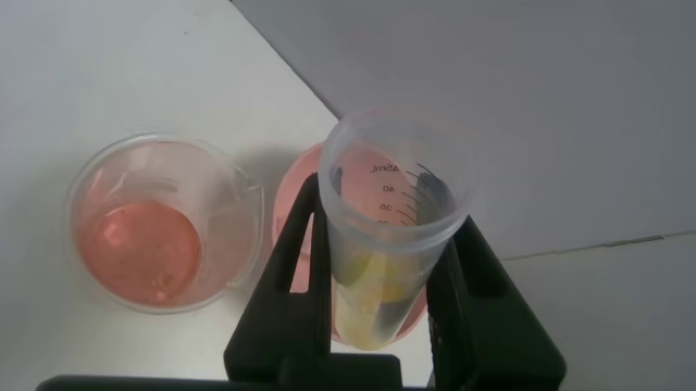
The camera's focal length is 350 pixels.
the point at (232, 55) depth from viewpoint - 0.317 metres.
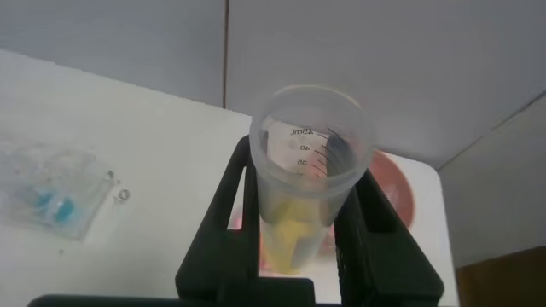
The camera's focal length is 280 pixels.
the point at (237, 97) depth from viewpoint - 0.448 metres.
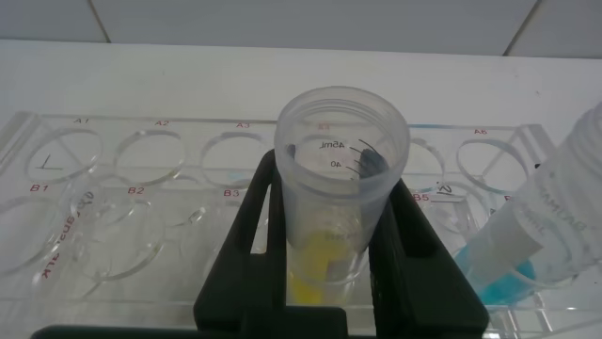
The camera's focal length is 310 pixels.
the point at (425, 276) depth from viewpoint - 0.074 metres.
